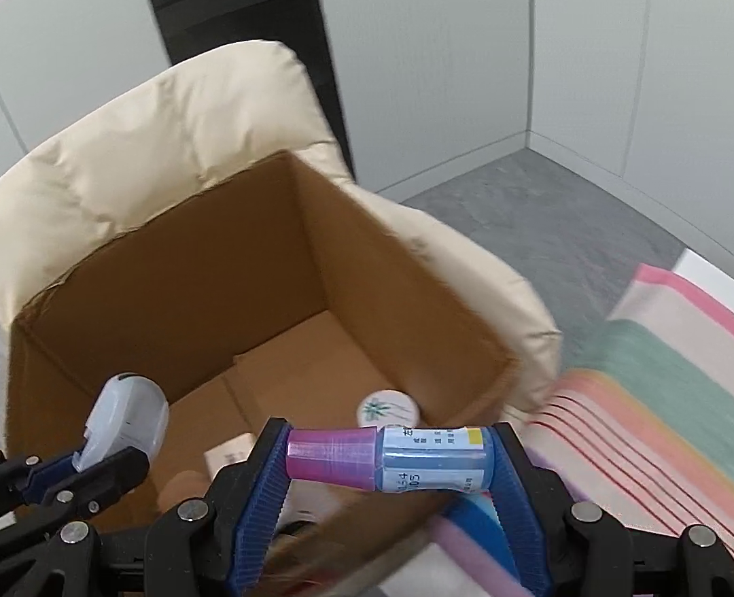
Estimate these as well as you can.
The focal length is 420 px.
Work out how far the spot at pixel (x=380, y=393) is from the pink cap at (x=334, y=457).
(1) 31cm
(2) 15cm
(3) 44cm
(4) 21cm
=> 1
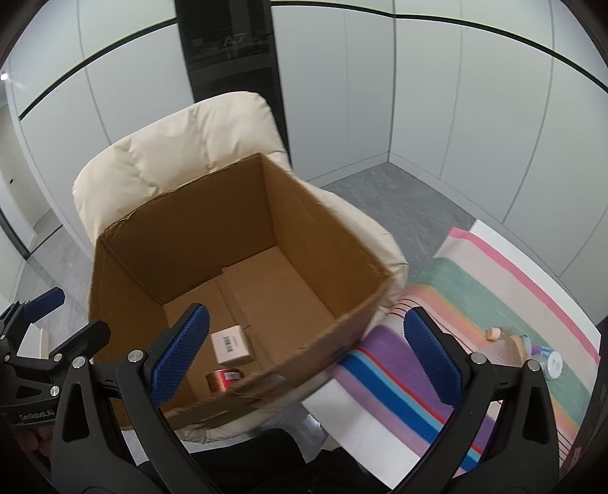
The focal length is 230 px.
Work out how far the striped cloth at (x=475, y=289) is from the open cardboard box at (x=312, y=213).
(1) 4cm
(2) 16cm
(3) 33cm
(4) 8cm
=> 3
